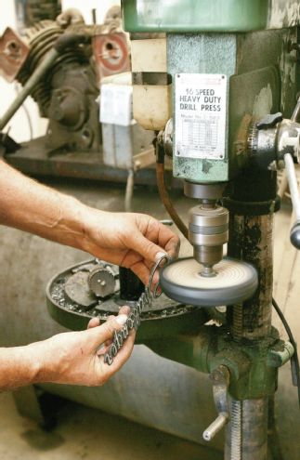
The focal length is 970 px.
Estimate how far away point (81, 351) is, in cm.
173.8
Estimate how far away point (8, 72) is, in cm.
281.6
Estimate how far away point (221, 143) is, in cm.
157.4
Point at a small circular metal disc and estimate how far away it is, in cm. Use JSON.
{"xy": [209, 287], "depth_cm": 160.3}
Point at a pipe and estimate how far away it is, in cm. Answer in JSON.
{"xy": [167, 199], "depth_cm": 194.1}
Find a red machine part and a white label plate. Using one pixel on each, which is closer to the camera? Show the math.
Red machine part: at (111, 54), depth ~ 256.5 cm
White label plate: at (201, 115), depth ~ 157.7 cm
Compare the depths: 157.7 < 256.5
Answer: white label plate
